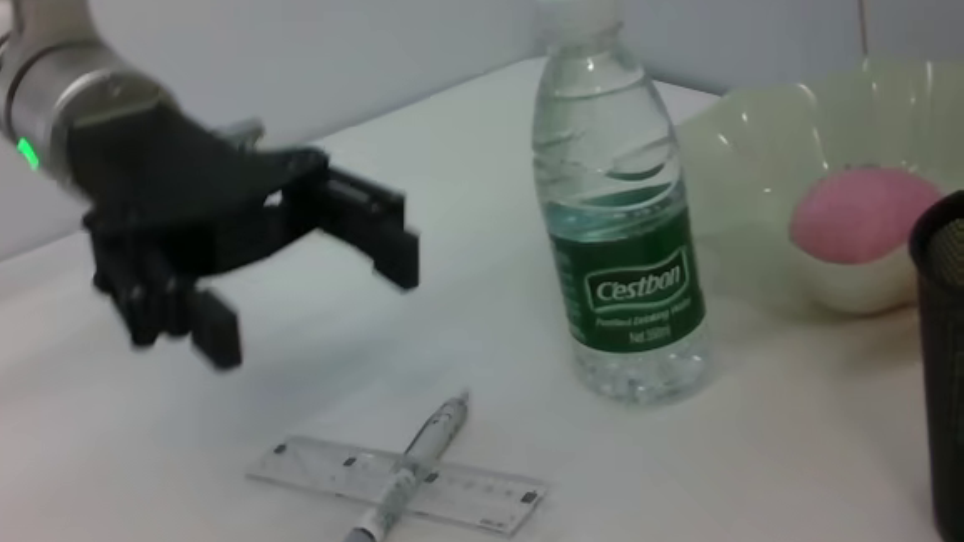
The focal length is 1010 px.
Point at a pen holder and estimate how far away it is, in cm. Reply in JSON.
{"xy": [939, 230], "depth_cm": 30.9}
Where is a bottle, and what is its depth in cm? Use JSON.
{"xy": [609, 182], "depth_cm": 38.5}
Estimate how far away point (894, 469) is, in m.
0.36
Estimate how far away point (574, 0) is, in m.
0.37
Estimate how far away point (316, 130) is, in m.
0.89
